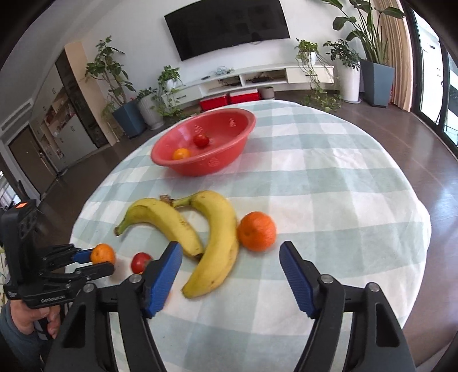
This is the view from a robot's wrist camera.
Which would a vertical shutter slit moving right-to-left across the frame expose last, the orange fruit at (x=256, y=230) or the red tomato at (x=142, y=259)?
=> The red tomato.
To set a cup at the far right of the pair in the image, next to which object should it go, the orange fruit at (x=256, y=230) or the red tomato at (x=142, y=259)?
=> The orange fruit.
